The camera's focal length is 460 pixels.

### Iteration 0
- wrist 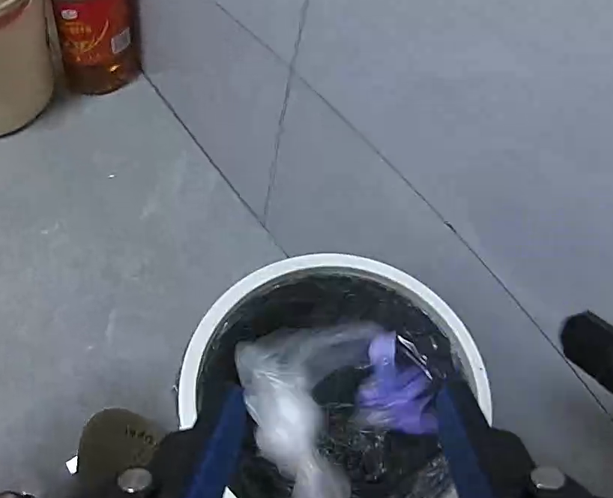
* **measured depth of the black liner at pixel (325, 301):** 43 cm

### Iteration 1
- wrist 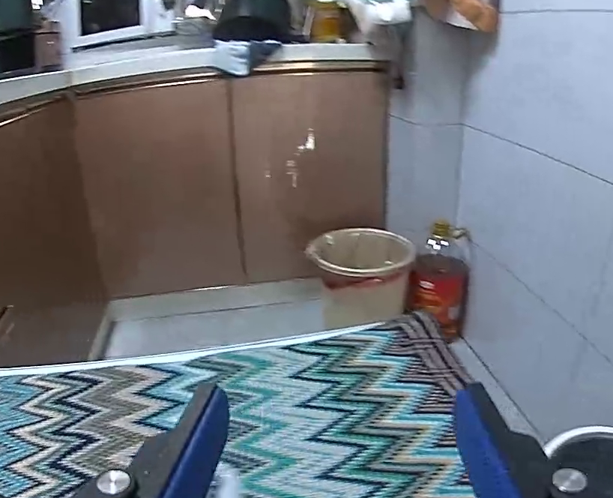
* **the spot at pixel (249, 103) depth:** 123 cm
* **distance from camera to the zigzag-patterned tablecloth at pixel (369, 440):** 38 cm
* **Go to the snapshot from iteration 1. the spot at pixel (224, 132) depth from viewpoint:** 125 cm
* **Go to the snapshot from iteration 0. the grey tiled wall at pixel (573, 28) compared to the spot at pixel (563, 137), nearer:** the grey tiled wall at pixel (573, 28)
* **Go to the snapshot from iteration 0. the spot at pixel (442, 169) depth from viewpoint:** 37 cm
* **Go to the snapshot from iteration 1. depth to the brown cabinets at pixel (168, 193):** 130 cm
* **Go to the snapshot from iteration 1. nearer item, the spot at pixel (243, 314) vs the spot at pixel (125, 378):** the spot at pixel (125, 378)
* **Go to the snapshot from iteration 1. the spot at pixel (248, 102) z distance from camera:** 123 cm
